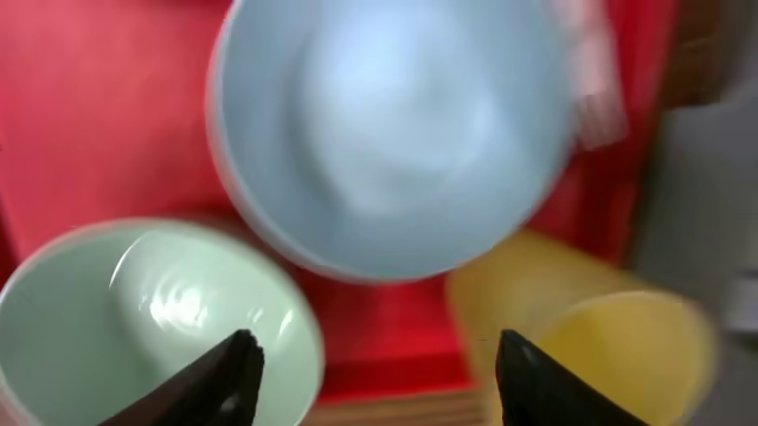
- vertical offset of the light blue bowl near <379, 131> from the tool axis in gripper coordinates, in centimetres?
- You'd move 3.0 cm up.
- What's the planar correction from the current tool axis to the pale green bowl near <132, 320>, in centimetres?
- It's 12.0 cm to the left and 5.5 cm down.
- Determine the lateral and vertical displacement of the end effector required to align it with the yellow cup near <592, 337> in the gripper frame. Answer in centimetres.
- To center the yellow cup near <592, 337> on the tool axis, the gripper moves 8.5 cm to the right and 3.8 cm down.
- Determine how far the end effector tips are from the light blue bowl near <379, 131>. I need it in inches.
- Looks like 4.0 in.
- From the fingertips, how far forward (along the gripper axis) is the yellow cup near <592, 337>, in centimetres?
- About 4.4 cm.
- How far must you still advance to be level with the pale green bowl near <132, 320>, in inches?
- Something like 2.8 in.
